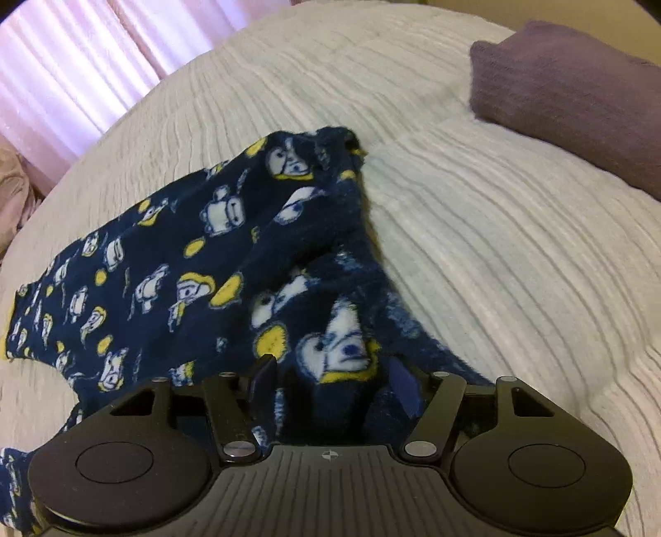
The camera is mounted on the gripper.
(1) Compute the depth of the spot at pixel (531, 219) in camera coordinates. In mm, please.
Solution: about 166 mm
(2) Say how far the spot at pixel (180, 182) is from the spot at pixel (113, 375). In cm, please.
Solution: about 23.1 cm
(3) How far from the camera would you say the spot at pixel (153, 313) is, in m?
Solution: about 0.233 m
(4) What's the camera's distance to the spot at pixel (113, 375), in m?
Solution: about 0.219 m
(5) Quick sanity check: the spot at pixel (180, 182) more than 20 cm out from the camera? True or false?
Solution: true
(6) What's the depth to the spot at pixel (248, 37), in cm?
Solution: about 66.7 cm
